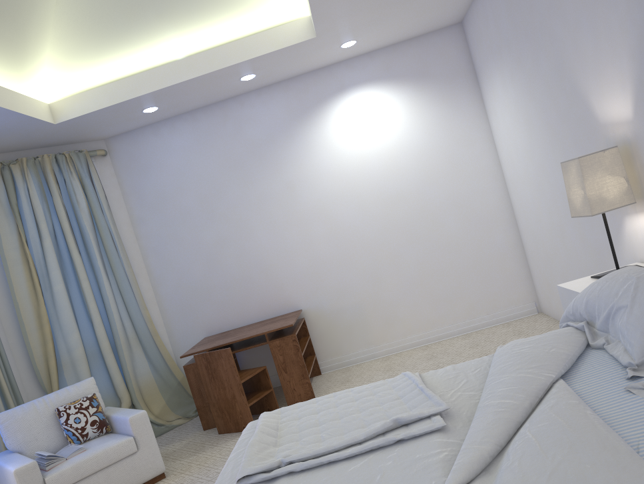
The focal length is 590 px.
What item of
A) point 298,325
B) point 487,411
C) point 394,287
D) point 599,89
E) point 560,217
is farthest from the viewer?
point 394,287

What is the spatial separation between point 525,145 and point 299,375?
232cm

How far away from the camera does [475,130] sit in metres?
4.98

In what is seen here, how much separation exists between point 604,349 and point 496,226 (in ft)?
9.75

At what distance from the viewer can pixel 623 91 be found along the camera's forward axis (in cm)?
265

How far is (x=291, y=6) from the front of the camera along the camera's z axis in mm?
4247

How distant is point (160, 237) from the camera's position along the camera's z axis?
5.17 m

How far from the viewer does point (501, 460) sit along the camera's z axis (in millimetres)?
1455

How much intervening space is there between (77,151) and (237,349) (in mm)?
2188

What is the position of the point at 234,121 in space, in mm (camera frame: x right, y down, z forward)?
(-745, -1028, 5094)

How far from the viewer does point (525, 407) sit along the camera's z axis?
5.48ft

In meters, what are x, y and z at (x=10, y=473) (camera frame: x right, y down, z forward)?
(-1.71, 1.27, 3.15)

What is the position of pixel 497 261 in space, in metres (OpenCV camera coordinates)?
(1.48, 0.16, 5.01)

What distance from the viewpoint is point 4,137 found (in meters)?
4.29

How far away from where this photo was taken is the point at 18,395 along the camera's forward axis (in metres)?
4.20

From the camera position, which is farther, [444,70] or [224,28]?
[444,70]

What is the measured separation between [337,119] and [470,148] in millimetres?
1140

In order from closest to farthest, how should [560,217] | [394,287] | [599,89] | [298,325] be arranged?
[599,89], [560,217], [298,325], [394,287]

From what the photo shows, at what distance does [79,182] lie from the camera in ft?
16.0

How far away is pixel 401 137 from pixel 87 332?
304cm

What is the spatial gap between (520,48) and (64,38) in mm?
3000

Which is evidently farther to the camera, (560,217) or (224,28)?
(224,28)

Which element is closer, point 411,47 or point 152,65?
point 152,65
